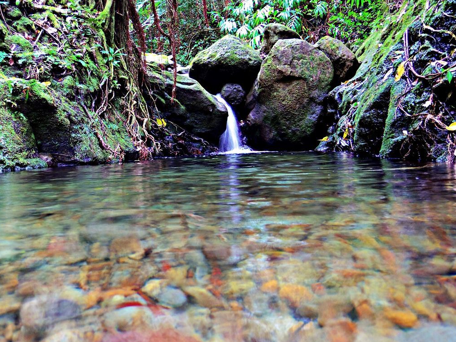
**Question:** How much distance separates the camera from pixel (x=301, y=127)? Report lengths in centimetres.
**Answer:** 344 cm

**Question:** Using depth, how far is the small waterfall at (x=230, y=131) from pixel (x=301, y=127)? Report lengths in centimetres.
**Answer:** 64 cm

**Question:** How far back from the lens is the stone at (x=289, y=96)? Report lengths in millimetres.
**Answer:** 3412 mm

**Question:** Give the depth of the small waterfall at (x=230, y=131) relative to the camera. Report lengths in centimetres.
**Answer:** 363 cm

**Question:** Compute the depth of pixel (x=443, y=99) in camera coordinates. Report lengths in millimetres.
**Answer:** 1725 mm

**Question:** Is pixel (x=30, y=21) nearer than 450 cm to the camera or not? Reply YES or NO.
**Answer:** YES

